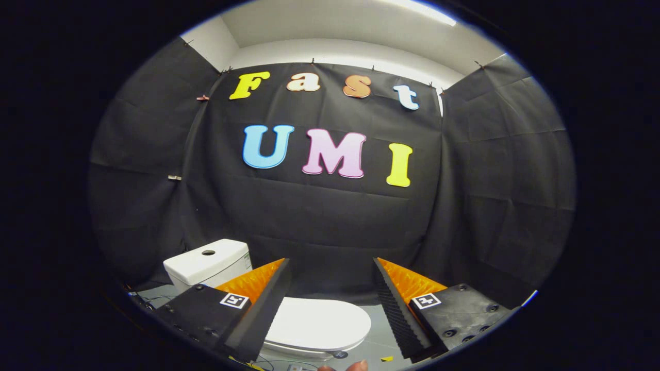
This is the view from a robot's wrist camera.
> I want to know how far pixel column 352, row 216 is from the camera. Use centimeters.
95.0
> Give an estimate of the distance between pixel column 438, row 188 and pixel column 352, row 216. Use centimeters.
61.8
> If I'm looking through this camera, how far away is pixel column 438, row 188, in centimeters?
97.9
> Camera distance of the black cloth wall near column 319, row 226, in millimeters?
937
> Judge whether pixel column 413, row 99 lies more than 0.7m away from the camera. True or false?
true
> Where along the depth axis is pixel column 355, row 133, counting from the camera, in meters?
0.969
